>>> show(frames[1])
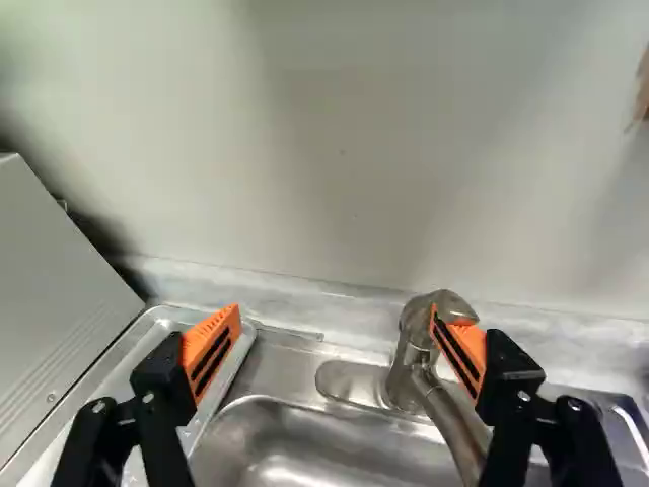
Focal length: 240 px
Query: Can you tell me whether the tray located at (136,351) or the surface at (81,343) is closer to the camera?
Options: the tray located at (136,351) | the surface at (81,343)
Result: the surface at (81,343)
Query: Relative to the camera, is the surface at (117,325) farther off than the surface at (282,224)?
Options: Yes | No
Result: Yes
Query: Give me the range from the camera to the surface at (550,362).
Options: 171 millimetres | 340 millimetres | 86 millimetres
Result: 340 millimetres
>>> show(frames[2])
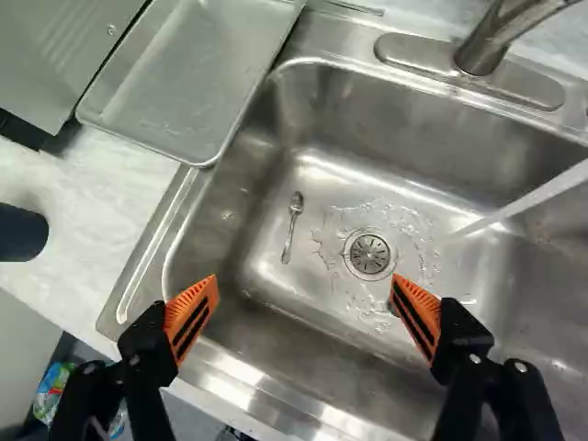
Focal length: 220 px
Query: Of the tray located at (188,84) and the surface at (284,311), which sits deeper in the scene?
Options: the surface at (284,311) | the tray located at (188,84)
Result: the surface at (284,311)
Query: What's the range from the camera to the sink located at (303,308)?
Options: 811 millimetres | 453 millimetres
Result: 453 millimetres
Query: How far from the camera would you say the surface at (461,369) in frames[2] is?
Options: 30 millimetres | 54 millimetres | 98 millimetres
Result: 98 millimetres
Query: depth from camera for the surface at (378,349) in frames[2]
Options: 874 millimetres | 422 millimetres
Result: 422 millimetres
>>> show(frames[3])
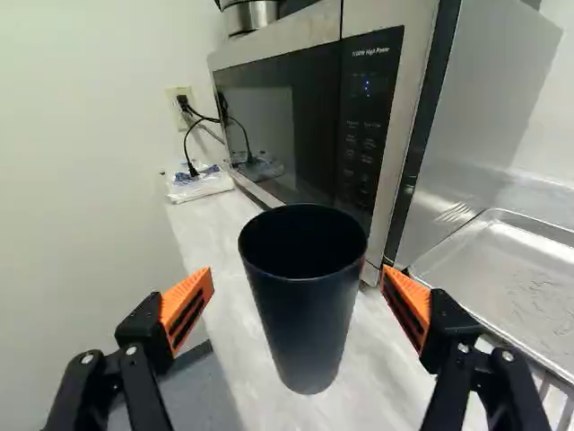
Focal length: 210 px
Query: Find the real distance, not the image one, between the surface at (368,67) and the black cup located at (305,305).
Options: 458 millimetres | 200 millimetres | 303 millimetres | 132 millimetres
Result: 200 millimetres
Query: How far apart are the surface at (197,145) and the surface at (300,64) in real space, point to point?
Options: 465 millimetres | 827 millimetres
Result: 465 millimetres
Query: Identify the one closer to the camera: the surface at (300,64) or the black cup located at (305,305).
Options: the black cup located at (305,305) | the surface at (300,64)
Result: the black cup located at (305,305)
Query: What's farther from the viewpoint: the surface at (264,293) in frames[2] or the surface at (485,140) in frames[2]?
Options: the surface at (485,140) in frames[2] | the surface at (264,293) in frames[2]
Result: the surface at (264,293) in frames[2]
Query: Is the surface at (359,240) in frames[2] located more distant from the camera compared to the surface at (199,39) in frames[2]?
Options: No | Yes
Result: Yes
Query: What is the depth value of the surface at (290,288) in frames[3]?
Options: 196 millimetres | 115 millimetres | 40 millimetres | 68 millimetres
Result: 115 millimetres
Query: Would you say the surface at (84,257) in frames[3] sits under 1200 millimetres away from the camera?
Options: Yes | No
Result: Yes
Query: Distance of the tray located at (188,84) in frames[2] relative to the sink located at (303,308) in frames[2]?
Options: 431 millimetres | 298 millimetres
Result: 431 millimetres
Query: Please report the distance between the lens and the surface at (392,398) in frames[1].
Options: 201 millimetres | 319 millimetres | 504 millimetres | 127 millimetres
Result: 319 millimetres
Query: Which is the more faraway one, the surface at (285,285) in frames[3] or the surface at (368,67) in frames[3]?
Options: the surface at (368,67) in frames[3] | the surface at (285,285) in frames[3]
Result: the surface at (368,67) in frames[3]
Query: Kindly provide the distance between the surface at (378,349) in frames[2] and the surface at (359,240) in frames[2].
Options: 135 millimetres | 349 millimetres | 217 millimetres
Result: 217 millimetres
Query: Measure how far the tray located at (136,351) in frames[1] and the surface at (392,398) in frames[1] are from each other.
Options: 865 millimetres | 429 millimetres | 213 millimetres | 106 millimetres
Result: 429 millimetres
